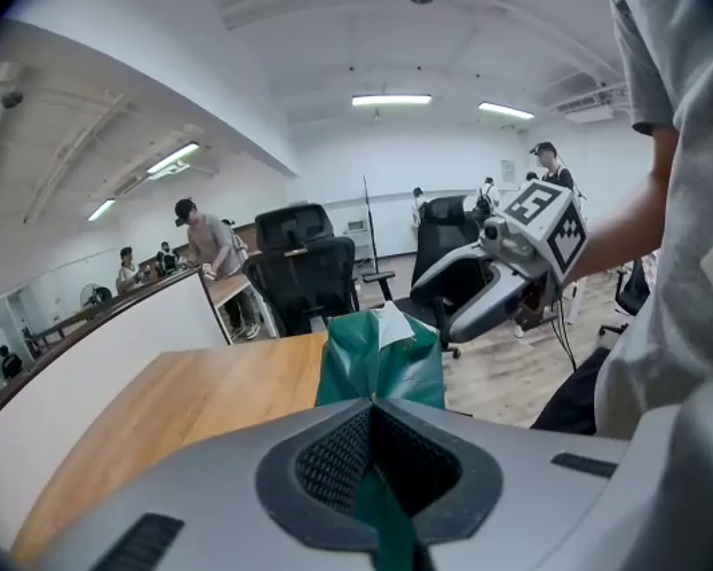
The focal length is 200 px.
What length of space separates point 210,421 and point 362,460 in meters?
0.459

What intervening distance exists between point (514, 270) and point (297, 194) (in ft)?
15.071

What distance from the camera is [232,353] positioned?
59.7 centimetres

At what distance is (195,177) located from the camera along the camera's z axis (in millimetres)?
3747

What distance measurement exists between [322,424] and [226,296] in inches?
67.35

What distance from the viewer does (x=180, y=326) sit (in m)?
0.811

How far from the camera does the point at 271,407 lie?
370 millimetres

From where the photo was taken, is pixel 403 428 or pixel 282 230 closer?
pixel 403 428

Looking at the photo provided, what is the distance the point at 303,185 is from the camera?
13.199ft

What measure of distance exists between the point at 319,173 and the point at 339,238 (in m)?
3.797

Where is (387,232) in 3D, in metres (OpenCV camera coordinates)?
(0.682, -1.183, 4.335)

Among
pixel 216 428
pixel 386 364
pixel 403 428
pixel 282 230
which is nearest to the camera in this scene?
pixel 403 428

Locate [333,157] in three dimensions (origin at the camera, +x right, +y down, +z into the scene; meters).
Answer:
(-0.509, -2.688, 3.856)

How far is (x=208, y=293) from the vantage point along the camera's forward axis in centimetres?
107.4

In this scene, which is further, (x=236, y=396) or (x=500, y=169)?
(x=500, y=169)

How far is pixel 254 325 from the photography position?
255.4 centimetres

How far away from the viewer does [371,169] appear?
3955 mm

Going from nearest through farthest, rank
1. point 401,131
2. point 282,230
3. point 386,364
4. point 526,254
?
point 386,364, point 526,254, point 282,230, point 401,131

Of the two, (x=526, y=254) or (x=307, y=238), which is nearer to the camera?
(x=526, y=254)

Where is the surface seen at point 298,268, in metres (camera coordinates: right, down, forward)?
(-0.264, -0.080, 0.904)

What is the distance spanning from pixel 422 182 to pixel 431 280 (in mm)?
4626

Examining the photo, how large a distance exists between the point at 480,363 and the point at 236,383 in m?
1.542

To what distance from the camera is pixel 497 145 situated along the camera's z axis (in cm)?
375.2
